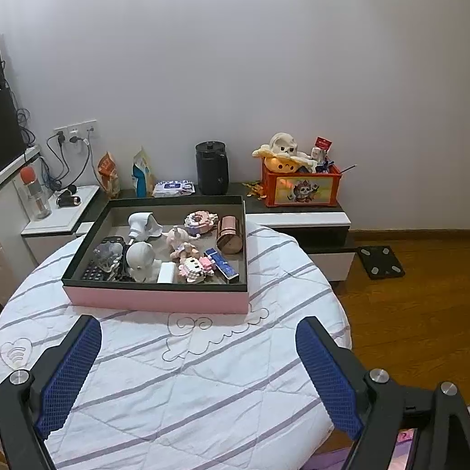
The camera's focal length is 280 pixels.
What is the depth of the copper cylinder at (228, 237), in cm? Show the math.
Real size ~ 6.8 cm
Edges: (226, 216), (230, 254)
Size in pixels = sqrt((230 - 226)**2 + (254 - 216)**2) = 38 px
Depth = focal length * real size / size in pixels = 280 * 6.8 / 38 = 50.1 cm
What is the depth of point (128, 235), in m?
0.55
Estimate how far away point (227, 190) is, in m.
1.29
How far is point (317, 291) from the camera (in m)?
0.40
